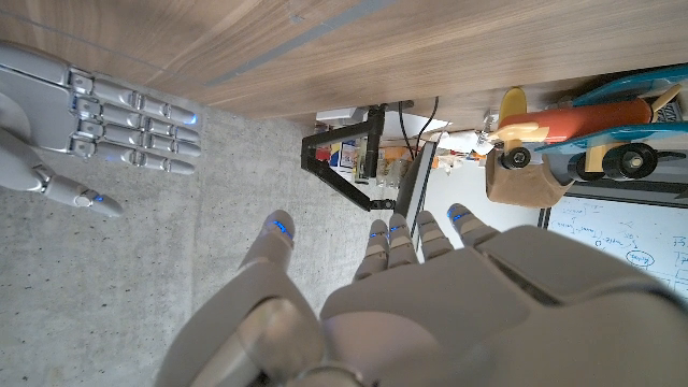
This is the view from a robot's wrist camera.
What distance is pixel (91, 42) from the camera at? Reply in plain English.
Seen from the camera, pixel (91, 42) lies at a depth of 447 millimeters.
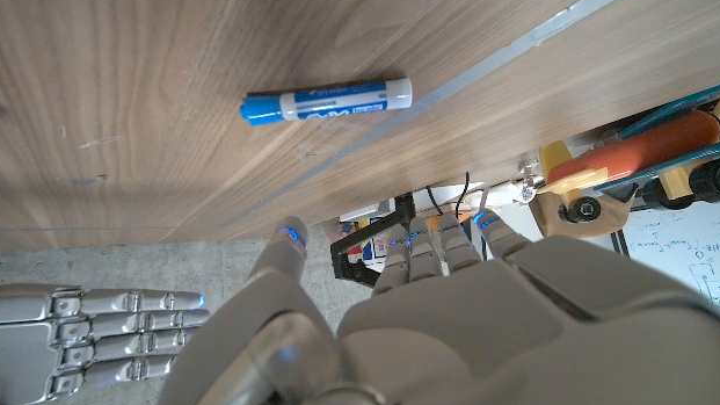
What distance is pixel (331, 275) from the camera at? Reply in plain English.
Seen from the camera, pixel (331, 275) lies at a depth of 1089 millimeters.
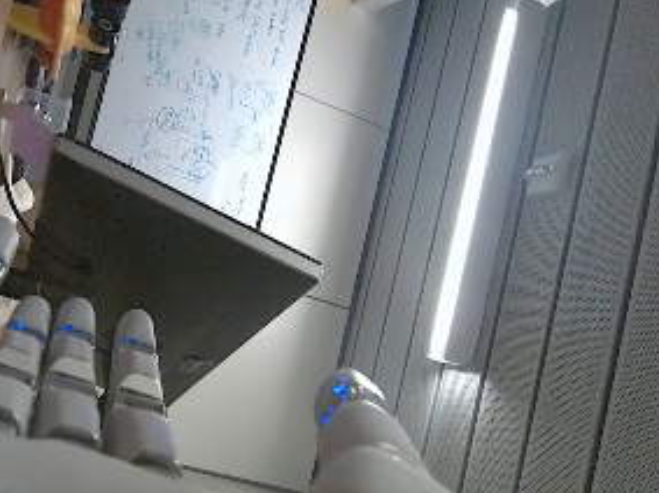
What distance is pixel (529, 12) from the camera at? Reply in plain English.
Seen from the camera, pixel (529, 12) lies at a depth of 2138 millimeters.
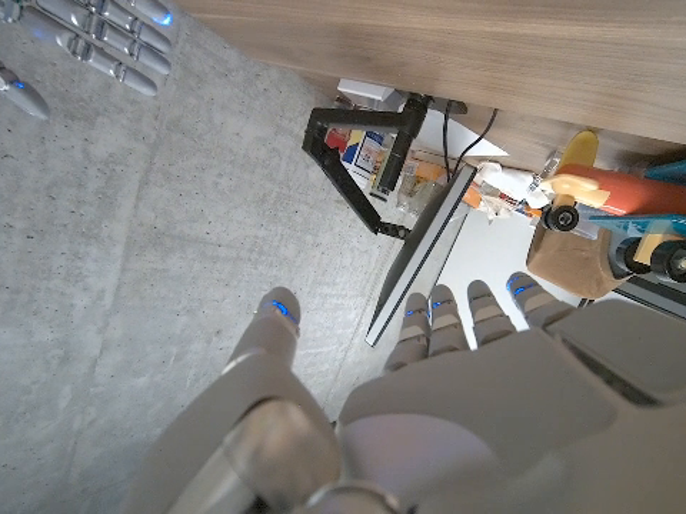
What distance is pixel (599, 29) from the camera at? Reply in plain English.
Seen from the camera, pixel (599, 29) lies at a depth of 248 millimeters.
